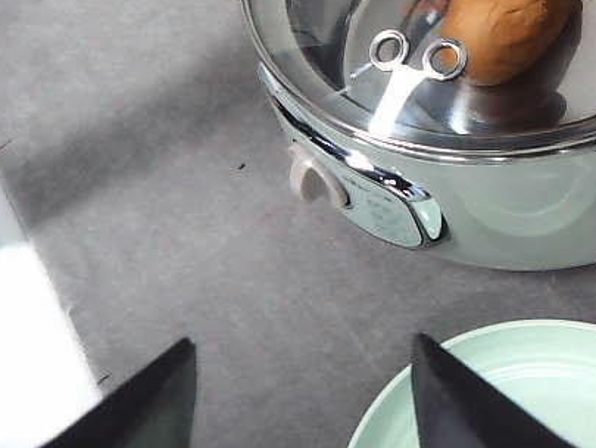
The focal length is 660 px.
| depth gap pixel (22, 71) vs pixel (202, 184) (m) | 0.11 |
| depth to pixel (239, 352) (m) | 0.39 |
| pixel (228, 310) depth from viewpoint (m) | 0.40 |
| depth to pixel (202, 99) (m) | 0.47 |
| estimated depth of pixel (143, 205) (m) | 0.45 |
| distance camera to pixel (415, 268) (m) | 0.37 |
